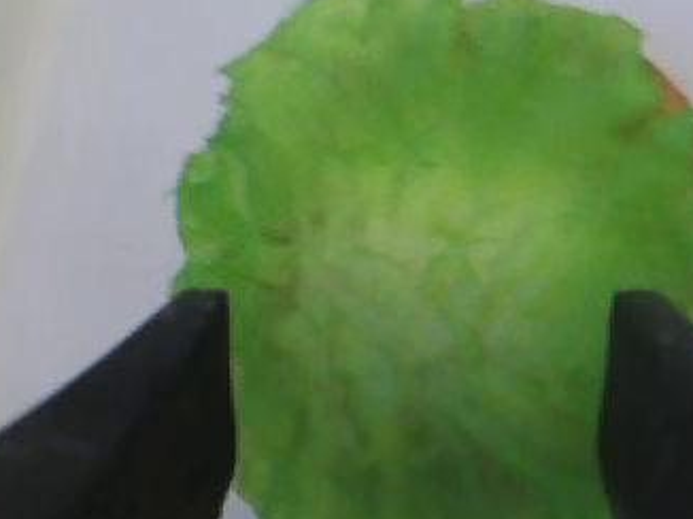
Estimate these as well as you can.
1. Estimate how far the lettuce at <447, 294> sits to the left or right of the gripper tips.
Roughly 0.005 meters to the right for the lettuce at <447, 294>.
2. How far does the arm still need to advance before the fingertips are even with the lettuce at <447, 294>?
It's 0.031 meters.
